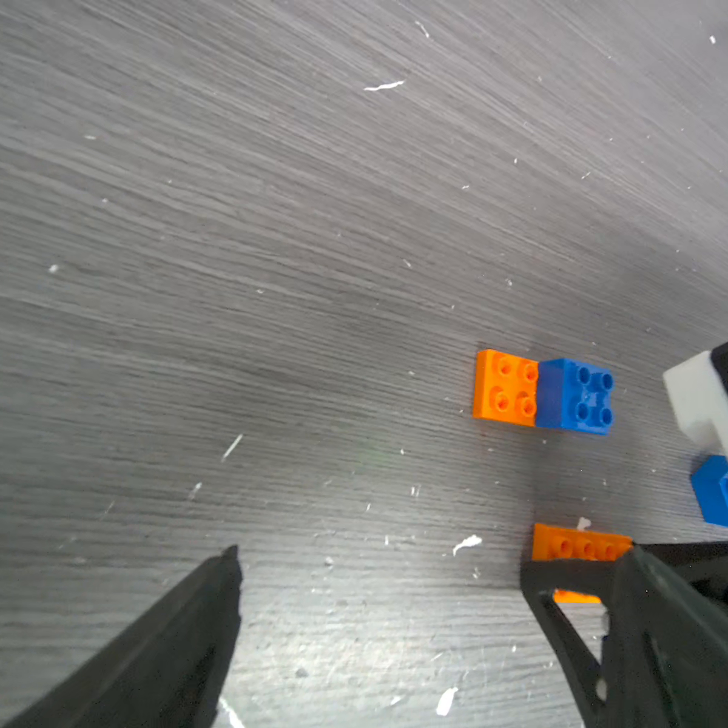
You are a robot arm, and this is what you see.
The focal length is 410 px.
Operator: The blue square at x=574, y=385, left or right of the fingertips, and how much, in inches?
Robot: 3.0 in to the right
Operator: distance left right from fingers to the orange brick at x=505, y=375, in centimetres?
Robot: 4.4 cm to the right
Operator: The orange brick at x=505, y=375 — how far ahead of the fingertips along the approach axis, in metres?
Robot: 0.112 m
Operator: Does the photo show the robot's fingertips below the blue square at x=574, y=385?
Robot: yes
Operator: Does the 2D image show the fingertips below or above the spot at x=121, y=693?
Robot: above
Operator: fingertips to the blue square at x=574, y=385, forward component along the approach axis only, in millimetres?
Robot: 106 mm
